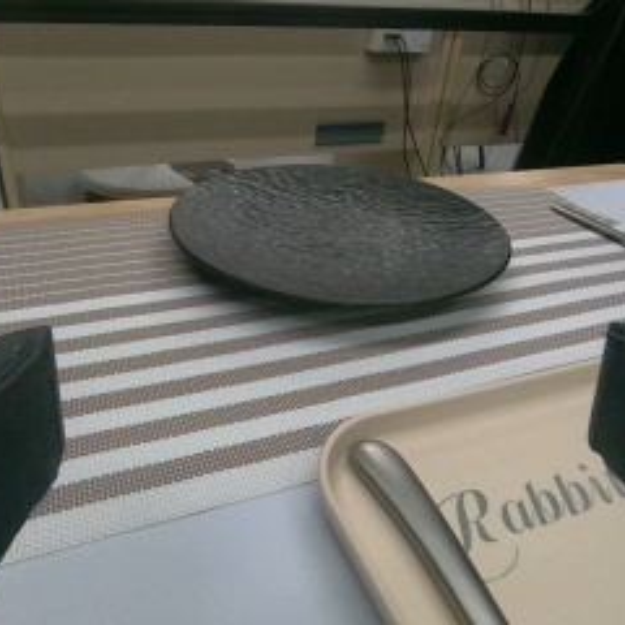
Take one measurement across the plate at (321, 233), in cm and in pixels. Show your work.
Actual size ≈ 19.9 cm
Opposite edges: (173, 234), (506, 234)
Size in the image = 506 − 173 = 333 px
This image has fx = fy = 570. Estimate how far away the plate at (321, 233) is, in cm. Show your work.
Depth = focal length × actual size / size in the image = 570 × 19.9 / 333 = 34.1 cm
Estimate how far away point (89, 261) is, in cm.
33.4
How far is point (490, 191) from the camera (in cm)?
48.4
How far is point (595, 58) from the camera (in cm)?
128.2
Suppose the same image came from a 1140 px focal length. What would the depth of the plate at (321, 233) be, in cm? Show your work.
Depth = focal length × actual size / size in the image = 1140 × 19.9 / 333 = 68.1 cm
